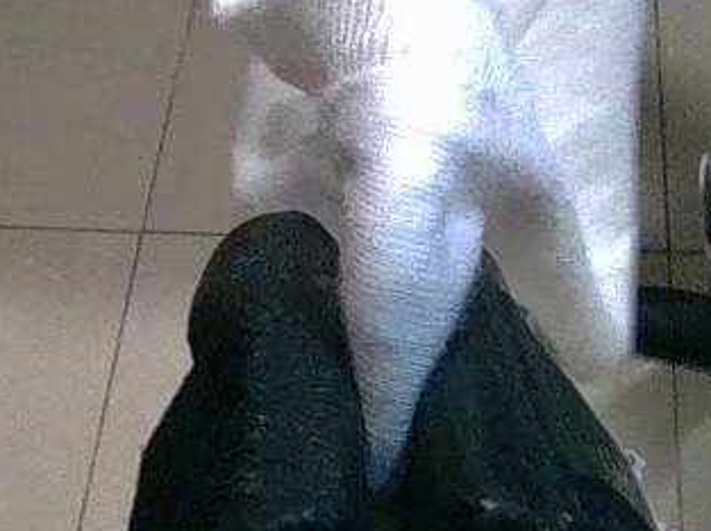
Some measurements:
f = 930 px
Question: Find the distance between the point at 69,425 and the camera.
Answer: approximately 91.4cm

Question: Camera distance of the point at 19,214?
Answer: approximately 100.6cm

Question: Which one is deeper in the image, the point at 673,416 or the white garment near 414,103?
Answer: the point at 673,416

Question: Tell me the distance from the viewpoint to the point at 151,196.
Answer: approximately 99.7cm

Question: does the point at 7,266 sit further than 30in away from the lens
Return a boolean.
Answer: true

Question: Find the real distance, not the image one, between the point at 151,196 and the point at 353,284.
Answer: approximately 96.1cm

